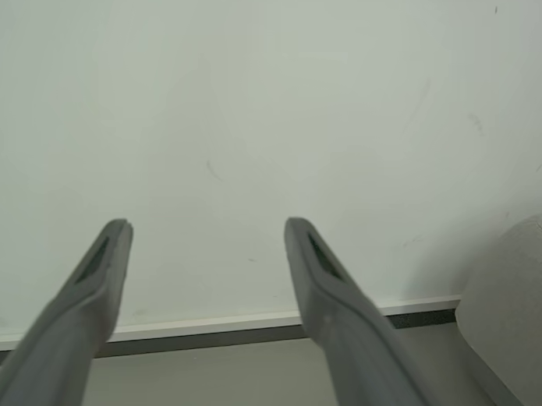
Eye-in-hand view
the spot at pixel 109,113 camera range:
49.3cm.
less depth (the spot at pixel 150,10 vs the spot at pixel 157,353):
The spot at pixel 150,10.
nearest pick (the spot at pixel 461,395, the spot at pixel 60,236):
The spot at pixel 60,236.
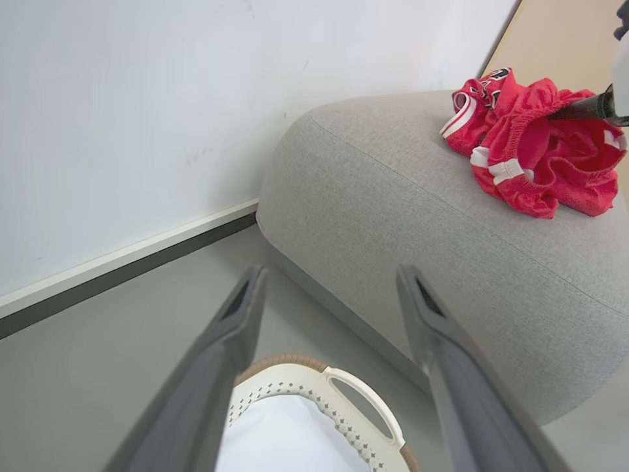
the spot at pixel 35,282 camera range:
43.6cm.
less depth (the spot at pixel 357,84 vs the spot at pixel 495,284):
The spot at pixel 495,284.
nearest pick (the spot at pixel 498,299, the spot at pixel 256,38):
The spot at pixel 498,299.
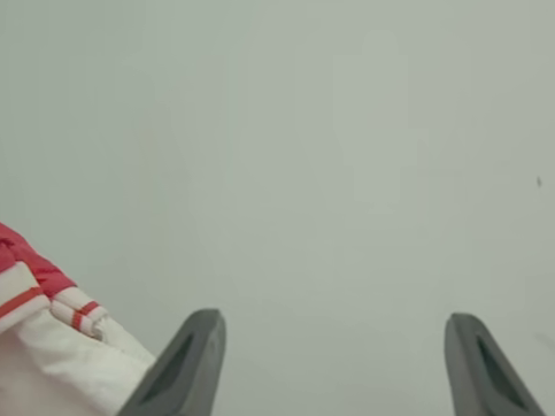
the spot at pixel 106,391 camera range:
21.1cm.
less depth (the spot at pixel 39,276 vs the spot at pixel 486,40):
The spot at pixel 39,276.
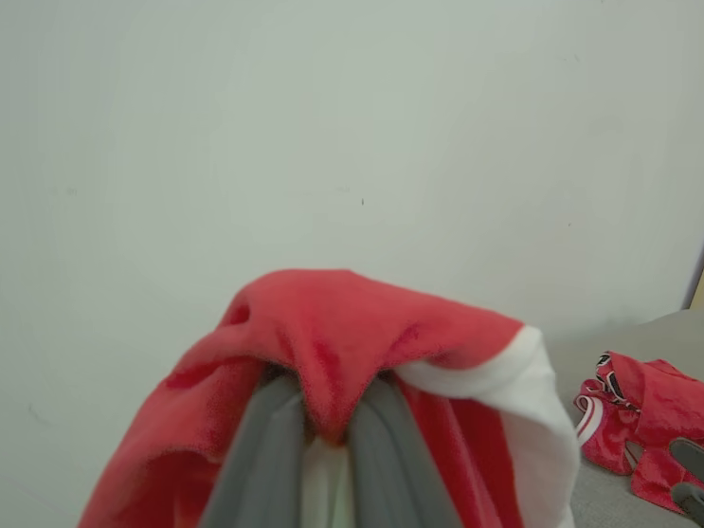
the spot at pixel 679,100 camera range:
109.8cm.
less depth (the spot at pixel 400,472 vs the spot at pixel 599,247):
The spot at pixel 400,472.
